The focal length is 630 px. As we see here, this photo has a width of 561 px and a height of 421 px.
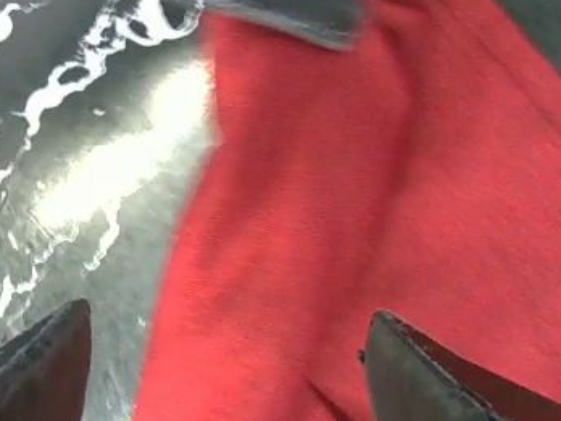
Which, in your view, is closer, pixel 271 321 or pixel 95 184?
pixel 271 321

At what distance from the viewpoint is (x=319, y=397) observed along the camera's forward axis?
0.232 meters

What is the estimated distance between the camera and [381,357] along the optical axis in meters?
0.135

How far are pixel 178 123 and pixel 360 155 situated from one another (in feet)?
0.238

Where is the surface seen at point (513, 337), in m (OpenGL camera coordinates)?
(0.080, -0.044, -0.223)

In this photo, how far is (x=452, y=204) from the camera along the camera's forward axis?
0.724ft

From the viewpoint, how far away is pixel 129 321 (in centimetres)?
24.7

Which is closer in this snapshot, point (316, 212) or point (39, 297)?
point (316, 212)

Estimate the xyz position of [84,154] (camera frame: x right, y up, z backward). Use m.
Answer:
(-0.077, 0.022, -0.243)

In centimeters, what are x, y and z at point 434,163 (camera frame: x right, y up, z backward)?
(5.2, 1.6, -22.0)

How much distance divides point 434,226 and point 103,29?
0.463 feet

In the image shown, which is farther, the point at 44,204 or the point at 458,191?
the point at 44,204

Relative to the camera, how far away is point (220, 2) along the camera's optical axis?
0.508 ft

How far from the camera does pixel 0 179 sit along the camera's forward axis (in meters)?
0.251

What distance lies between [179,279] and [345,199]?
61 millimetres

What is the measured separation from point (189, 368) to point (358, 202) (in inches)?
3.12

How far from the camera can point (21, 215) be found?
0.251 meters

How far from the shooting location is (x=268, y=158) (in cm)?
19.4

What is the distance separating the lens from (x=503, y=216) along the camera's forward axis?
0.219 metres

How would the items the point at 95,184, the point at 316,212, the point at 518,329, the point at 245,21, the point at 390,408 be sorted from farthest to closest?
1. the point at 95,184
2. the point at 518,329
3. the point at 316,212
4. the point at 245,21
5. the point at 390,408

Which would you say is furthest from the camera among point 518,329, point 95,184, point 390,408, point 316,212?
point 95,184
